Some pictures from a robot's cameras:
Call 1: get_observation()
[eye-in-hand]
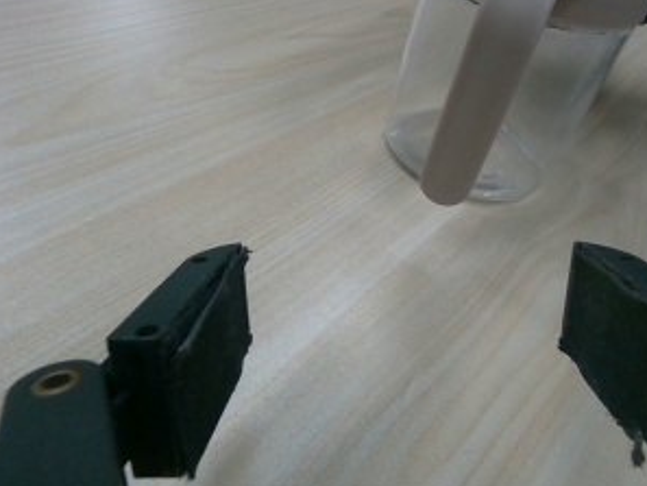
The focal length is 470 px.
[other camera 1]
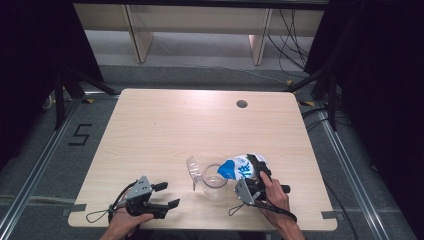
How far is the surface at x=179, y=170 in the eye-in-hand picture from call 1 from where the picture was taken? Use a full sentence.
In camera coordinates, the surface at x=179, y=170 in the eye-in-hand picture from call 1 has a depth of 182 mm.
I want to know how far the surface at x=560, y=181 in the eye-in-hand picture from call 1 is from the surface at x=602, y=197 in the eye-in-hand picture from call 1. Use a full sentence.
The vector from the surface at x=560, y=181 in the eye-in-hand picture from call 1 to the surface at x=602, y=197 in the eye-in-hand picture from call 1 has a length of 20 mm.
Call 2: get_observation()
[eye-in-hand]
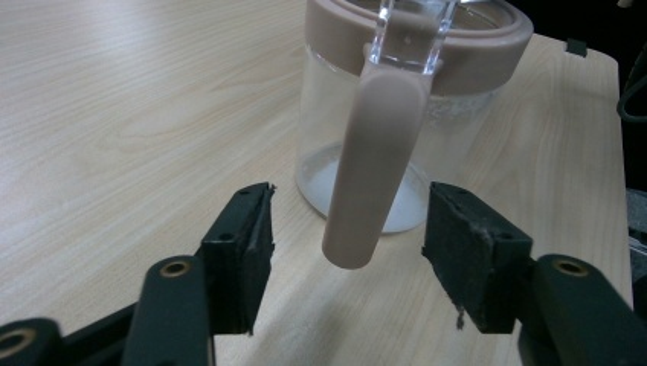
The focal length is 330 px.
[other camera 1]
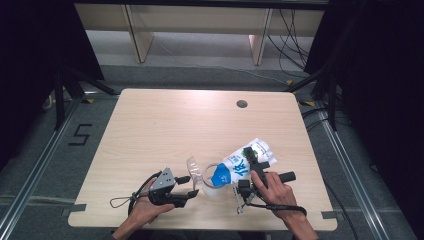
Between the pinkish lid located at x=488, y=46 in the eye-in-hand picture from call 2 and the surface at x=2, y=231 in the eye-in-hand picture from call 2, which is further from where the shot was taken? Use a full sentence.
Seen from the camera, of the surface at x=2, y=231 in the eye-in-hand picture from call 2 and the pinkish lid located at x=488, y=46 in the eye-in-hand picture from call 2 the further one is the surface at x=2, y=231 in the eye-in-hand picture from call 2.
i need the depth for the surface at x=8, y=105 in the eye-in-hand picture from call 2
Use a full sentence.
The surface at x=8, y=105 in the eye-in-hand picture from call 2 is at a depth of 191 mm.
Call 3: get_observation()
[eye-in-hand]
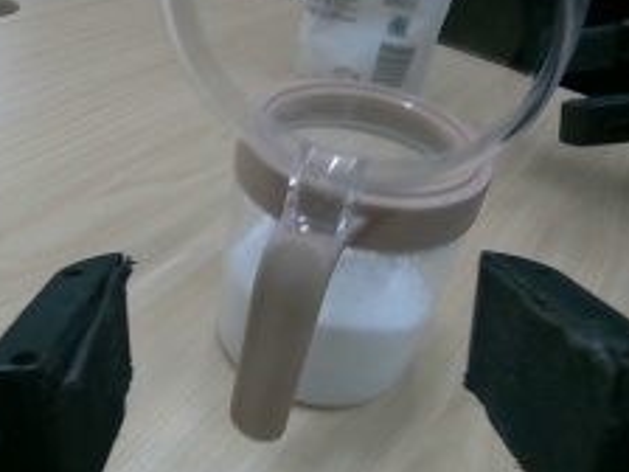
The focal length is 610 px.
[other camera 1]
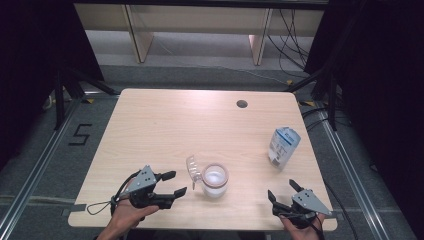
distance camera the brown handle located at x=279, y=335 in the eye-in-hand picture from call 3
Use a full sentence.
The camera depth at the brown handle located at x=279, y=335 in the eye-in-hand picture from call 3 is 151 mm.
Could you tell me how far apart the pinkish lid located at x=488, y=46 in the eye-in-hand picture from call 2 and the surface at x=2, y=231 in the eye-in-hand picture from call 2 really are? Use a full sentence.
A straight line from the pinkish lid located at x=488, y=46 in the eye-in-hand picture from call 2 to the surface at x=2, y=231 in the eye-in-hand picture from call 2 would be 191 mm long.
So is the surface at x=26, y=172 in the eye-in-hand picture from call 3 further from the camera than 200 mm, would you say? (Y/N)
Y
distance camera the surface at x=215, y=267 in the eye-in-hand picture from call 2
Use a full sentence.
From where the picture was taken, the surface at x=215, y=267 in the eye-in-hand picture from call 2 is about 70 mm away.
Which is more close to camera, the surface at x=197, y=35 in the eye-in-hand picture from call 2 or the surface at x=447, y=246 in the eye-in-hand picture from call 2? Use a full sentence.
Of the surface at x=197, y=35 in the eye-in-hand picture from call 2 and the surface at x=447, y=246 in the eye-in-hand picture from call 2, the lower depth value goes to the surface at x=447, y=246 in the eye-in-hand picture from call 2.
